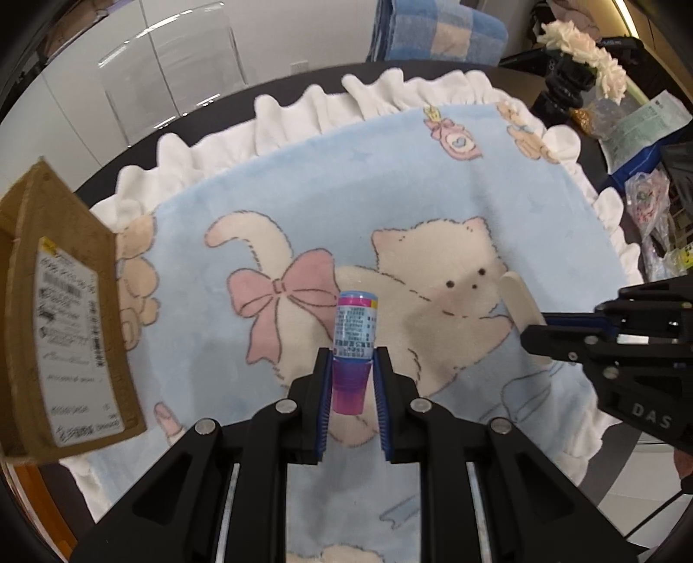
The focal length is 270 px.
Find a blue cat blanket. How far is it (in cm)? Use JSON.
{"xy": [389, 195], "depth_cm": 23.0}
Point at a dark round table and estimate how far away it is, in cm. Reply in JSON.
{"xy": [303, 78], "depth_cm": 29.8}
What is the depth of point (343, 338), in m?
0.117
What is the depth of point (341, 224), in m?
0.216
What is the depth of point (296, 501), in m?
0.144
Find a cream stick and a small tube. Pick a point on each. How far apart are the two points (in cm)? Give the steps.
Cream stick: pixel (519, 299), depth ≈ 13.3 cm
Small tube: pixel (355, 329), depth ≈ 11.6 cm
Gap across the image ≈ 9.6 cm
Depth gap = 13.3 - 11.6 = 1.7 cm
Straight-line distance = √(gap across the image² + depth gap²) = √(9.6² + 1.7²) = 9.7 cm
